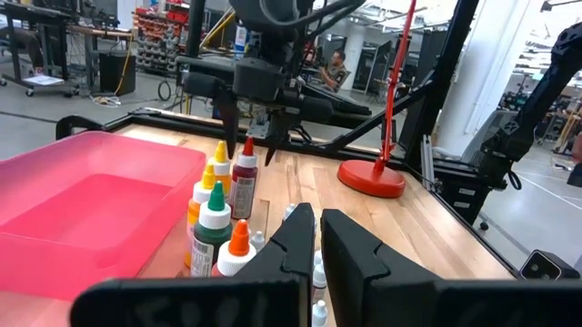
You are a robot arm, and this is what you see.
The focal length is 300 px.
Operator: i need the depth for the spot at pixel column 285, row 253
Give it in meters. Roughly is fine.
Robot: 0.07 m
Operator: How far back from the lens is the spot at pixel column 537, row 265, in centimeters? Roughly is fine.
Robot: 41 cm
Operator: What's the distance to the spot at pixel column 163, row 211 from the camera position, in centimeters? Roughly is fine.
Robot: 34 cm
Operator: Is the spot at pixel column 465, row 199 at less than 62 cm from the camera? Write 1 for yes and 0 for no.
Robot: 0
